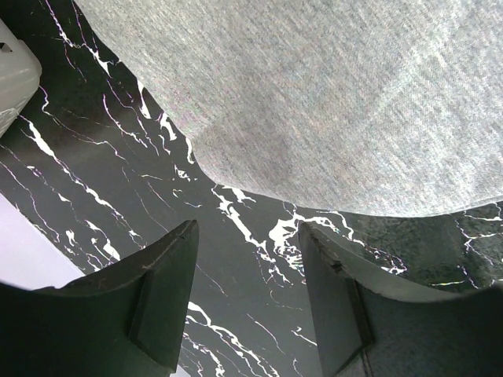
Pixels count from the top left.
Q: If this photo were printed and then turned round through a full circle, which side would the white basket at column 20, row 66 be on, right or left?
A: left
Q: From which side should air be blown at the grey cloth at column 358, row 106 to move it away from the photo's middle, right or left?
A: left
